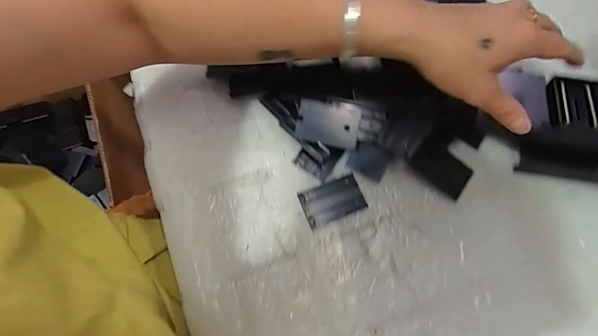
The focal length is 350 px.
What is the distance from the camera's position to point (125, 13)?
0.214 meters

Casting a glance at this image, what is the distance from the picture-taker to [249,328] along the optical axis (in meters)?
0.279

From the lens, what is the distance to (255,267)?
0.295 meters

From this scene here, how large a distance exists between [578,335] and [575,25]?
353 millimetres

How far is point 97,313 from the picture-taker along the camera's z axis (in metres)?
0.195

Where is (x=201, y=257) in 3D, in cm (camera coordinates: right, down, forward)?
(-8.1, 7.6, 29.2)

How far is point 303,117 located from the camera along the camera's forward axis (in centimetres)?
31.1

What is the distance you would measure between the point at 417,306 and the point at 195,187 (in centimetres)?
21.6

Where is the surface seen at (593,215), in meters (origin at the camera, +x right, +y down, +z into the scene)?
(0.270, 0.044, 0.319)

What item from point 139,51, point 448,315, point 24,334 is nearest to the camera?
point 24,334

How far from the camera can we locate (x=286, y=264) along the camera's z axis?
29.6 centimetres

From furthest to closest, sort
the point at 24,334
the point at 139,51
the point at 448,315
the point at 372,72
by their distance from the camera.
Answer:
the point at 372,72 → the point at 448,315 → the point at 139,51 → the point at 24,334

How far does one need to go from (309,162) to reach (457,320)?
183 mm

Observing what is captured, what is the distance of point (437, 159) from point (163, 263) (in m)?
0.295

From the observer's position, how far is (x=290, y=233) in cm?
30.5

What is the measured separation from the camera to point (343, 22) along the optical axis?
0.780 ft

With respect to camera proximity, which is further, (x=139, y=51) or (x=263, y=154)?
(x=263, y=154)

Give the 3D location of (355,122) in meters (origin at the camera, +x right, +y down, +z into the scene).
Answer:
(0.051, -0.041, 0.311)

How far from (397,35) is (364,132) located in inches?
4.07

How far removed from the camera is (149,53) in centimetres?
25.1

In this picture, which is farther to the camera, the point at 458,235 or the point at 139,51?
the point at 458,235

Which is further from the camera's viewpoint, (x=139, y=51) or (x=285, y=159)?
(x=285, y=159)

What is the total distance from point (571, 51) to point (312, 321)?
11.28 inches
